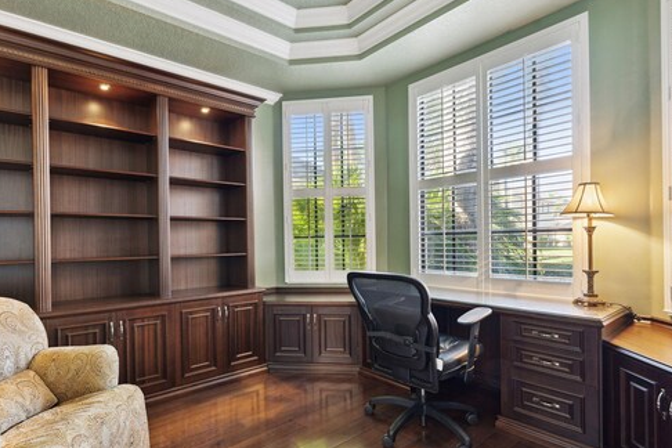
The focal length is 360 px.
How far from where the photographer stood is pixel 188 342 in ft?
9.50

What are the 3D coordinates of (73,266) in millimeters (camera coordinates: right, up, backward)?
(-2121, -343, -2751)

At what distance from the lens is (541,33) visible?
2.90 m

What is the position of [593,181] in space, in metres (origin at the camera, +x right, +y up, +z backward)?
(1.72, 0.27, -2.64)

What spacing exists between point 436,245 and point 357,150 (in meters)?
1.27

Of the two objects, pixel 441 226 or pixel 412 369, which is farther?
pixel 441 226

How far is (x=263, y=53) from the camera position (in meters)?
3.12

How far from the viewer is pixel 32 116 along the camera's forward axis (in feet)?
7.78

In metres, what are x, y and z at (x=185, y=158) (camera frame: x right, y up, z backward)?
(-1.47, 0.63, -3.45)

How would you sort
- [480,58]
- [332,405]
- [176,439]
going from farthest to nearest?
1. [480,58]
2. [332,405]
3. [176,439]

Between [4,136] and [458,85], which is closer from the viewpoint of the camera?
[4,136]

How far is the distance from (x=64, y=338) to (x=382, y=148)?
321 cm

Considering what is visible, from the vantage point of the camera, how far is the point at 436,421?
249cm

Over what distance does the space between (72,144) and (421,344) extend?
3.03m

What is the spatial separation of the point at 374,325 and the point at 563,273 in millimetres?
1462

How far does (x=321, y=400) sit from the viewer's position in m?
2.78

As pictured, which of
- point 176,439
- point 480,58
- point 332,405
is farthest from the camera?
point 480,58

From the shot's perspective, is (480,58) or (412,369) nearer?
(412,369)

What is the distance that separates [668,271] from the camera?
7.53ft

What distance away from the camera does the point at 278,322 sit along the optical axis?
339 centimetres

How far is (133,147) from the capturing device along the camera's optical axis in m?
3.14

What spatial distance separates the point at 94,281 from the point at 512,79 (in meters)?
3.75

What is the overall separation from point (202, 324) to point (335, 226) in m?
1.65
